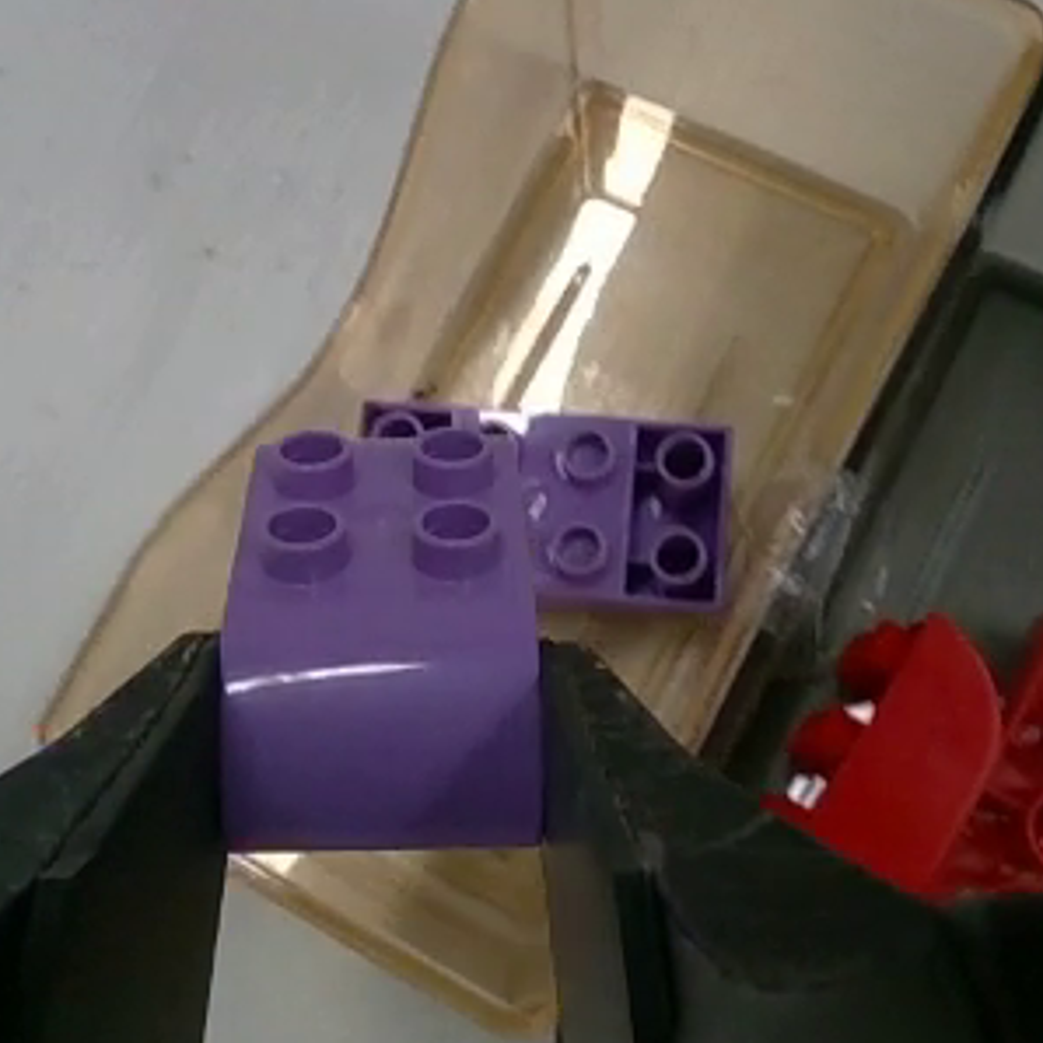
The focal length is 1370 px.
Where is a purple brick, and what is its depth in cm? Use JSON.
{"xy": [379, 631], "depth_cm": 13.4}
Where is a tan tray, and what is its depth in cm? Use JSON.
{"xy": [715, 124], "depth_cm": 25.9}
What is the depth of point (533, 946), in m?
0.235
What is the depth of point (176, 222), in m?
0.272
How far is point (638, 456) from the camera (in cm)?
23.6
